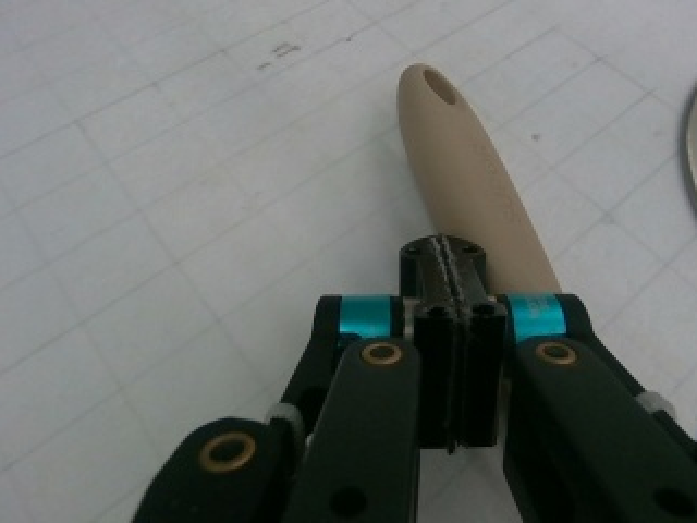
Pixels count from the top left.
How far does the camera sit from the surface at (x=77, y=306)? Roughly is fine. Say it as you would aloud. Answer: One hundred fourteen millimetres
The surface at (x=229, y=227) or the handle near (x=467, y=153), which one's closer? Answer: The handle near (x=467, y=153)
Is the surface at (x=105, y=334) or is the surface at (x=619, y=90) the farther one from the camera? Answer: The surface at (x=619, y=90)
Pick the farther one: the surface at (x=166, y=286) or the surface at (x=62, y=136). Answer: The surface at (x=62, y=136)
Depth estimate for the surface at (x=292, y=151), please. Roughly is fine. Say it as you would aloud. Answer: One hundred thirty-two millimetres
